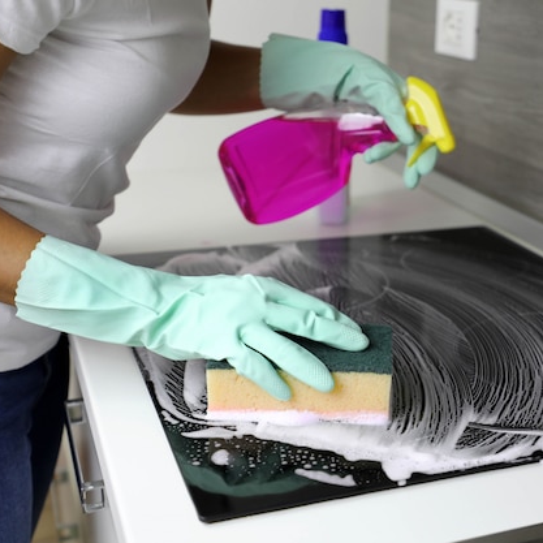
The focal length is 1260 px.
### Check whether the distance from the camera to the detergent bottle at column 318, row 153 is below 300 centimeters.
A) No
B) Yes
B

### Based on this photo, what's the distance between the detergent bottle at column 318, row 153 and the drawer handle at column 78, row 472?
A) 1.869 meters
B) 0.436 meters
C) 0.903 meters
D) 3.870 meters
B

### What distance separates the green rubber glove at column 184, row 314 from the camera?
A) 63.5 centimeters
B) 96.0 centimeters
B

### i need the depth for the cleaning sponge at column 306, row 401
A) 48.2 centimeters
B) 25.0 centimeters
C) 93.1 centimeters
C

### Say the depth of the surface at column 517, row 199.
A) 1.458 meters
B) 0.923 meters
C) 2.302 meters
A

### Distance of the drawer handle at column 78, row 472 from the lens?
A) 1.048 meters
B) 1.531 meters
A

